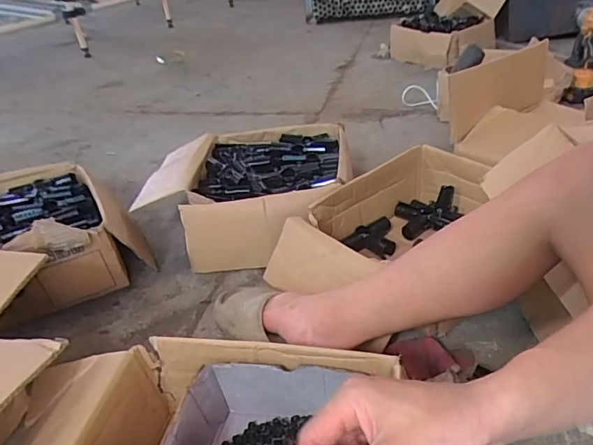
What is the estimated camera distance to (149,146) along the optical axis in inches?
61.37

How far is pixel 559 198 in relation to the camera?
18.74 inches

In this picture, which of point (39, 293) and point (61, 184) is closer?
point (39, 293)

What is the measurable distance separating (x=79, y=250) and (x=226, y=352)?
40.6cm

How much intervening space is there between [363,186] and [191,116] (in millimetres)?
1047

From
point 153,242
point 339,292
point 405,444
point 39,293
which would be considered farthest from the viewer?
point 153,242

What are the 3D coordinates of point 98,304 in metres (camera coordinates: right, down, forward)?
(-0.358, 0.153, 0.902)

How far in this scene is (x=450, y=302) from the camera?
549mm

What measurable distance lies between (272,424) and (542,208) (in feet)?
1.372

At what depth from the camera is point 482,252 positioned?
1.711 ft

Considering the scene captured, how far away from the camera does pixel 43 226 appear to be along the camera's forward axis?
2.704ft

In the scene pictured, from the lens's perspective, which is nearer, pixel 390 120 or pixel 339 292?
pixel 339 292

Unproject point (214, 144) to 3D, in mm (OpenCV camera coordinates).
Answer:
(-187, -179, 1165)

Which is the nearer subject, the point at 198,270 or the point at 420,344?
the point at 420,344

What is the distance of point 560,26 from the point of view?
2054mm

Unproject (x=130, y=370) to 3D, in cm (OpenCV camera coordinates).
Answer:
(-19.7, 17.8, 57.7)

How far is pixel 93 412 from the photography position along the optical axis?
513 mm

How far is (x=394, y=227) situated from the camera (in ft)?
3.155

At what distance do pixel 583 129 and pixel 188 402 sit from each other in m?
0.660

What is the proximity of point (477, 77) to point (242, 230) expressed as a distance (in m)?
0.546

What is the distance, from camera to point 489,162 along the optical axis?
936mm

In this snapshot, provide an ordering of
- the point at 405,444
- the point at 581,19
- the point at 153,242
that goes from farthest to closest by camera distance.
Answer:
the point at 581,19 > the point at 153,242 > the point at 405,444

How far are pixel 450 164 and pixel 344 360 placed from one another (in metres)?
0.544
